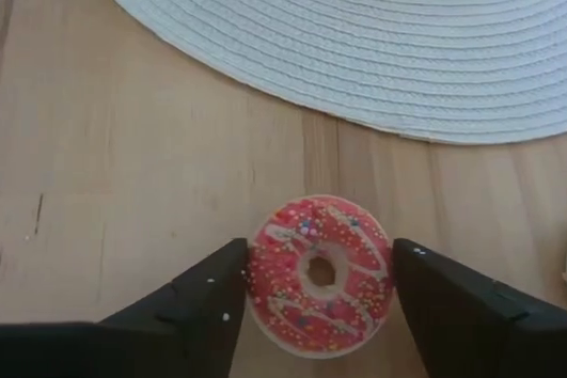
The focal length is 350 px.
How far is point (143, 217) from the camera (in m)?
0.12
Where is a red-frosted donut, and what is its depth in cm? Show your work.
Pixel: (318, 273)
Edges: (314, 195), (323, 357)
Size in the image = √((323 - 314)² + (357 - 195)²) = 162 px
Physical size ≈ 4.6 cm
Depth = focal length · physical size / size in the image = 350 · 4.6 / 162 = 9.9 cm
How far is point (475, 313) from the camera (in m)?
0.07
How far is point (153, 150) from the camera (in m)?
0.12
